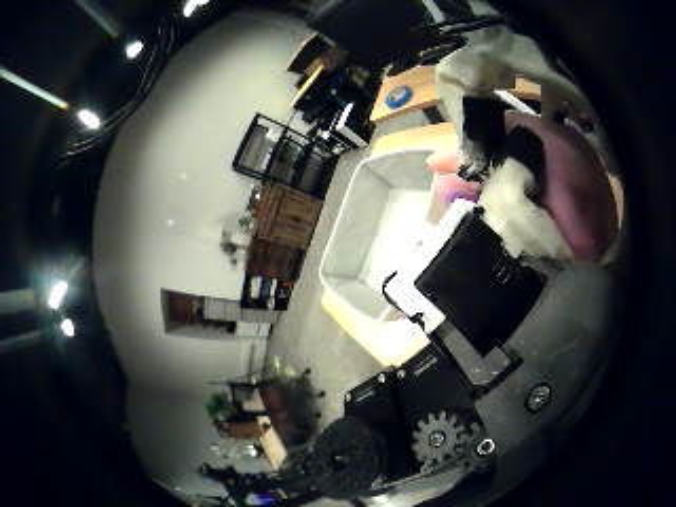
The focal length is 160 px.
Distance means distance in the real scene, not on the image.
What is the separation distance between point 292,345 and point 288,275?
3.665 feet

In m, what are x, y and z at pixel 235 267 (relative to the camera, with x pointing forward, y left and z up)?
(2.163, 1.517, -0.268)

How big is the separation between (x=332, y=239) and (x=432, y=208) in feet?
0.83

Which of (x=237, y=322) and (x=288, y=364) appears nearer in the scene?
(x=288, y=364)

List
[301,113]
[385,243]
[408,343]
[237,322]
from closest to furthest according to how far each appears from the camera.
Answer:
[408,343]
[385,243]
[301,113]
[237,322]

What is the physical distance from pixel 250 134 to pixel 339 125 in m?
1.27

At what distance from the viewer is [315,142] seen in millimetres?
2155

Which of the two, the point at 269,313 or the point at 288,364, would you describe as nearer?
the point at 288,364

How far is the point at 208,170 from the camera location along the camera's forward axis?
1662mm

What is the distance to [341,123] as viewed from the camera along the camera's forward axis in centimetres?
163.9

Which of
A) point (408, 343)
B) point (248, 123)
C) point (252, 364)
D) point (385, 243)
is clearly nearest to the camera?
point (408, 343)

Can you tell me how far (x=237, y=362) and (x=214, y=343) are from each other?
2.432 feet

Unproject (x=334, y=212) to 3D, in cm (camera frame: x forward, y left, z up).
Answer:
(206.7, 0.8, 49.4)

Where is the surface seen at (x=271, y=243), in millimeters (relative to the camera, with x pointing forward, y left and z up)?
(2178, 914, 81)

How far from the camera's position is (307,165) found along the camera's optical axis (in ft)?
7.99

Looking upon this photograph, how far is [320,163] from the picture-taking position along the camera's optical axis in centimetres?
254.2

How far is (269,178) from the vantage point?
2.10m

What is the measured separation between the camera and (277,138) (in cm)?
184.7

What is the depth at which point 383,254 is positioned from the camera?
0.45 m

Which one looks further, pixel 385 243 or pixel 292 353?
pixel 292 353

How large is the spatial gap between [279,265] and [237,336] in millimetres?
1855

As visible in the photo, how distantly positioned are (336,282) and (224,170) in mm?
2405

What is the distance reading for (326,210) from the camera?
2.26m
